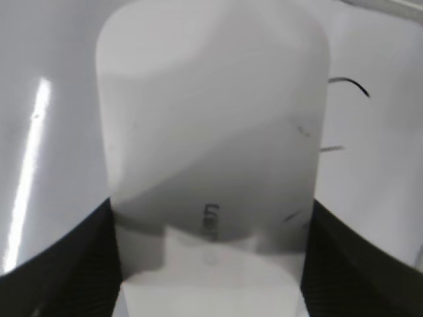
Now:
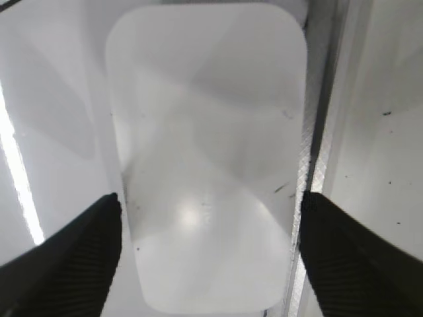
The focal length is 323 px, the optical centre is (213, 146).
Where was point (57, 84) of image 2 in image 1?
[319, 187]
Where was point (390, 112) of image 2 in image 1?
out of view
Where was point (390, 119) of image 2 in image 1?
out of view
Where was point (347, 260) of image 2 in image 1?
on the gripper
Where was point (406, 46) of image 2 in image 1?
out of view
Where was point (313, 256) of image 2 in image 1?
on the gripper
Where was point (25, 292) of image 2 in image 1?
on the gripper
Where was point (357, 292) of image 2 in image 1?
on the gripper
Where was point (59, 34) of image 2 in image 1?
[333, 167]
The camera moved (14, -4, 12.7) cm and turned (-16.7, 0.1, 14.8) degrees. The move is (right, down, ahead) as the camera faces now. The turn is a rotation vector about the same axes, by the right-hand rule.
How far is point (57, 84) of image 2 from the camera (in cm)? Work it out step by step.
Match in image 1: (319, 187)
Lens distortion: small
Without the rotation = (319, 187) rotated by (16.7, -0.1, -14.8) degrees = (315, 64)
Parallax in x = 315 − 57 = 258 px
Pixels from centre = 315 − 213 = 102 px
Depth = (focal length × move right − pixels from centre × move ahead) ÷ parallax = (323 × 14 − 102 × 12.7) ÷ 258 = (4522 − 1295.4) ÷ 258 = 3226.6 ÷ 258 = 12.5 cm
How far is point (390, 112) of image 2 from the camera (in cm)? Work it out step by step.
Match in image 1: out of view, so can't triangulate
Estimated depth ≈ 13.6 cm
